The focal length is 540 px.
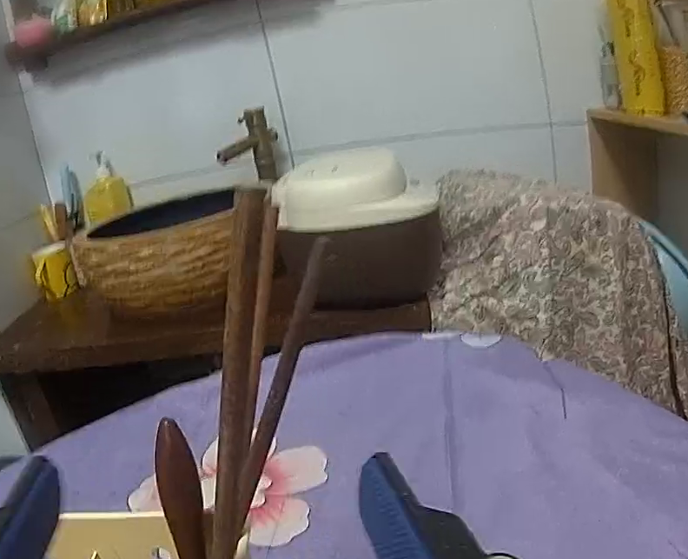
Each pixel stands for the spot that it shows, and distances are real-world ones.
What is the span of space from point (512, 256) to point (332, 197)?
26.3cm

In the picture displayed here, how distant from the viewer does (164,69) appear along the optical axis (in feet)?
3.455

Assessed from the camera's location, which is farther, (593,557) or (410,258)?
(410,258)

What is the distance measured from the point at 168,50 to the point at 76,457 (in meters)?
0.902

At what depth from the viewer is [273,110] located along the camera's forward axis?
1.093m

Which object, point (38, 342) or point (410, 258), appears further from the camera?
point (38, 342)

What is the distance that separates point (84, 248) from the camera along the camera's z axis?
76.8cm

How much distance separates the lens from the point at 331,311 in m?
0.743

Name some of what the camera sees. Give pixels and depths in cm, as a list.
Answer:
- round table [601,459]: 37.2 cm
- wooden spoon [180,502]: 16.6 cm

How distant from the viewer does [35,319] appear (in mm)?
904

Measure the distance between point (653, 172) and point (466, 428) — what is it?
1014 millimetres

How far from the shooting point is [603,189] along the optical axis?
3.711 feet

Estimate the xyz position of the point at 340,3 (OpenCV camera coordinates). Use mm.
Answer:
(21, -577, 1021)

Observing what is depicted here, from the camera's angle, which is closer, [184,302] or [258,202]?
[258,202]

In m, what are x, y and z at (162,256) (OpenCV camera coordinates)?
(-0.262, -0.035, 0.743)

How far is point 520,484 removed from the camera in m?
0.366

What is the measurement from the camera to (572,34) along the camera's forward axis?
104.0cm

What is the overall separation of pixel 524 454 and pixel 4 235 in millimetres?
1021
